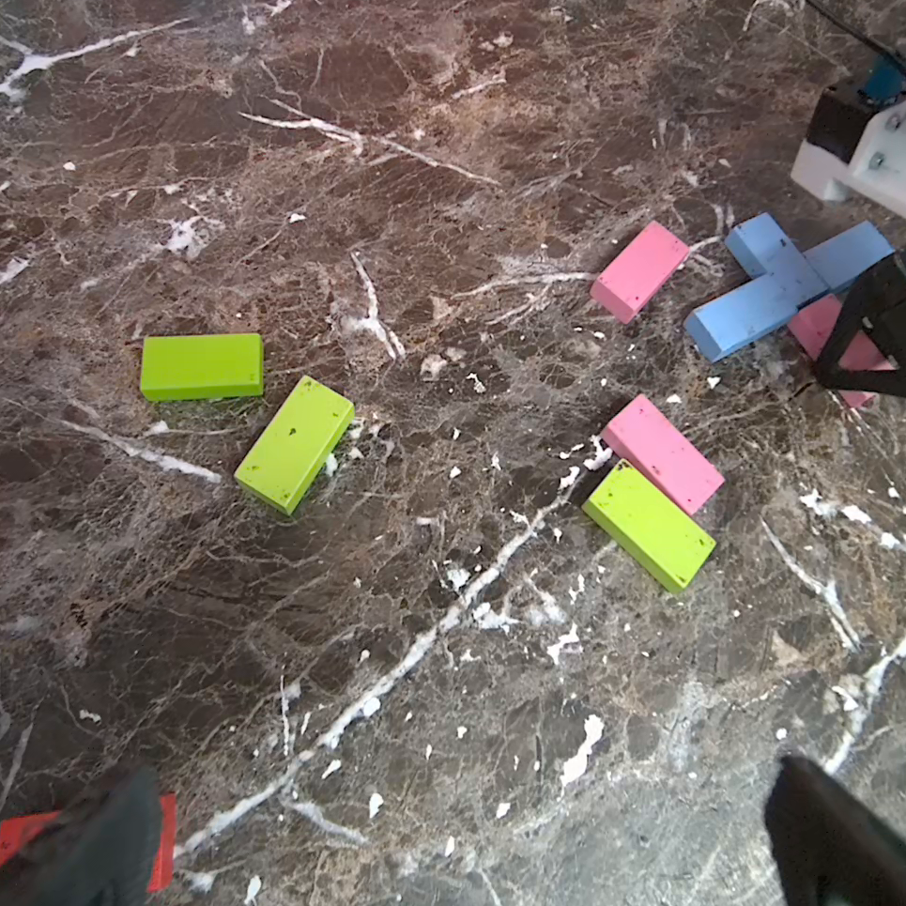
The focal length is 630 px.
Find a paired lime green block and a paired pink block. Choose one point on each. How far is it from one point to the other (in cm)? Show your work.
Paired lime green block: pixel (197, 367), depth ~ 32.1 cm
Paired pink block: pixel (648, 441), depth ~ 33.2 cm
Gap in the image plane ~ 23.5 cm
Depth gap = 33.2 - 32.1 = 1.1 cm
Total distance = sqrt(gap in the image plane**2 + depth gap**2) = sqrt(23.5**2 + 1.1**2) = 23.5 cm
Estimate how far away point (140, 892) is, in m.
0.090
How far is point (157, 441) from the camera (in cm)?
31.8
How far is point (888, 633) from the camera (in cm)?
32.2
